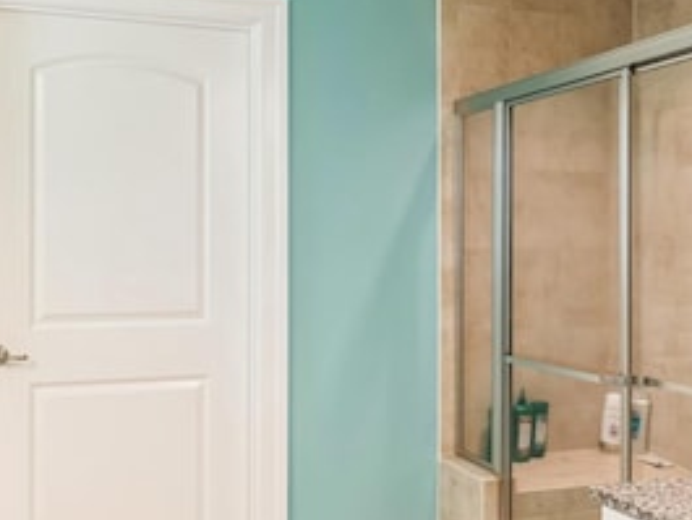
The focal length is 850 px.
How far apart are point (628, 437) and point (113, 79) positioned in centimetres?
184

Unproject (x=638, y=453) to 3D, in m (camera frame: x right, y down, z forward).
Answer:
(0.79, 0.52, 2.38)

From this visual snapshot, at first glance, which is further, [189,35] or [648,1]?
[648,1]

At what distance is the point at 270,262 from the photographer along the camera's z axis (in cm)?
275

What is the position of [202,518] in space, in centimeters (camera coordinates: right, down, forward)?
(-47, 84, 275)

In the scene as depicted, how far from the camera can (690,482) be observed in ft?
4.57

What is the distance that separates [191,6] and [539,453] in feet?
5.86

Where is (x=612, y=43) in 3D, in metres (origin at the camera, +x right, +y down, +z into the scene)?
(0.99, -0.81, 3.26)

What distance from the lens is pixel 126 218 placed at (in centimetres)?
263

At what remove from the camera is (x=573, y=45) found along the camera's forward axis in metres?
3.20

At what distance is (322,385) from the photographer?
2851 millimetres

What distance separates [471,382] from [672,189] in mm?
988

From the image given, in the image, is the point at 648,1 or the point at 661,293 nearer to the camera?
the point at 661,293

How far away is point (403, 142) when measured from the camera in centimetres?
295

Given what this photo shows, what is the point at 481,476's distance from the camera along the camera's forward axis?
110 inches

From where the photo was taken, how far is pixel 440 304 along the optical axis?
3.01 metres

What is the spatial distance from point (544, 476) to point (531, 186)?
92cm

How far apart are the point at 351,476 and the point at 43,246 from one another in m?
1.27

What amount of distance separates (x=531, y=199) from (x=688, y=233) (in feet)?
1.79

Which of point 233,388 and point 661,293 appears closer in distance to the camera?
point 661,293

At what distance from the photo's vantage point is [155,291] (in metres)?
2.67
